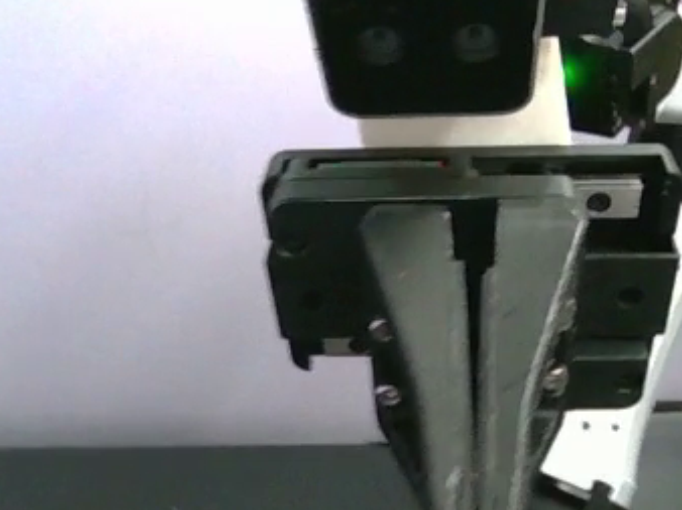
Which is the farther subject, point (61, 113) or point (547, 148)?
point (61, 113)

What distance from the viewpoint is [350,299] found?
0.646 ft

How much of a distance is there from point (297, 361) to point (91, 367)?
2.152ft

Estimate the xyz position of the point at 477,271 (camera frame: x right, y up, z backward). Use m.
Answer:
(0.032, -0.004, -0.182)

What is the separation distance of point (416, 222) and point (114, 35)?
587 millimetres

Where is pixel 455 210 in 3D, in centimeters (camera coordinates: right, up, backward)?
(2.6, 1.0, -17.8)

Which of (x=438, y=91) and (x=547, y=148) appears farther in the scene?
(x=547, y=148)

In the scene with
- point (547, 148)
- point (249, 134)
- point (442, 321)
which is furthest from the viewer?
point (249, 134)

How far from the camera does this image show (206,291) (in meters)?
0.783

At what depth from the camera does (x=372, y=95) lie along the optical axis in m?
0.163

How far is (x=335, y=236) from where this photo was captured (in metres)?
0.186

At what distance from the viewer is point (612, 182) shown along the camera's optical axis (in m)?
0.185

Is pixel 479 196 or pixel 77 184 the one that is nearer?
pixel 479 196

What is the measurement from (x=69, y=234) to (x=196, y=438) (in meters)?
0.248

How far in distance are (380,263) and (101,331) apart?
68.5 centimetres

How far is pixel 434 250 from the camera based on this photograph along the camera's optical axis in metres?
0.169

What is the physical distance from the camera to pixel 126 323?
0.801 m

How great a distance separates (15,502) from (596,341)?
0.647 metres

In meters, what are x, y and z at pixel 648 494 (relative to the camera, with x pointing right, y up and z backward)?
(0.277, -0.216, -0.675)

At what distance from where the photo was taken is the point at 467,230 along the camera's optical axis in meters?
0.179

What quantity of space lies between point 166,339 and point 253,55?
292 mm

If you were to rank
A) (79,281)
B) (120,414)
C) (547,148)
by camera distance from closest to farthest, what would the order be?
(547,148)
(79,281)
(120,414)

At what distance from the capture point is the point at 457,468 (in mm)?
140
